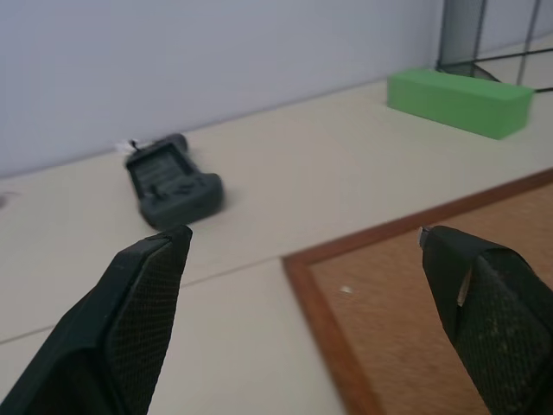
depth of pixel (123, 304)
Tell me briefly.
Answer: The camera is 6.3 centimetres from pixel (123, 304).
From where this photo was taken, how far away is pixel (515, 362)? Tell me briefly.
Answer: About 6.2 centimetres.
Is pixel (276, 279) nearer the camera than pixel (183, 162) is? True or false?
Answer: True
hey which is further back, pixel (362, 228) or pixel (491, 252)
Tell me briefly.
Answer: Pixel (362, 228) is more distant.
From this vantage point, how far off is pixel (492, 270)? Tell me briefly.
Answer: I'd estimate 6.8 centimetres.
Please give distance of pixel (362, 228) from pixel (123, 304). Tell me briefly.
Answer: I'd say 25.3 centimetres.
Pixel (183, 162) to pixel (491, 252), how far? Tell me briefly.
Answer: Around 38.6 centimetres.
